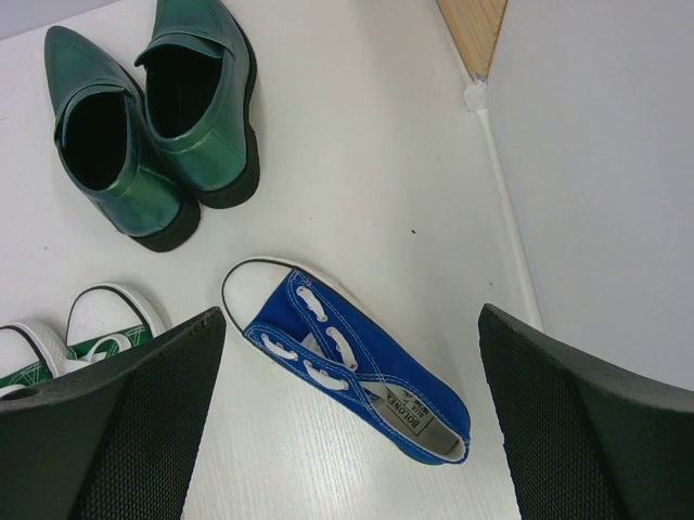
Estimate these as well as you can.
Sweeping across the image from its right edge, which of the shoe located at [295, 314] or the green white-toed sneaker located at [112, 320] would the gripper draw level with first?
a. the shoe b. the green white-toed sneaker
Answer: a. the shoe
If the image were flipped so that left becomes right, which side of the shoe would the green white-toed sneaker be on, left or right?
a. left b. right
Answer: b. right
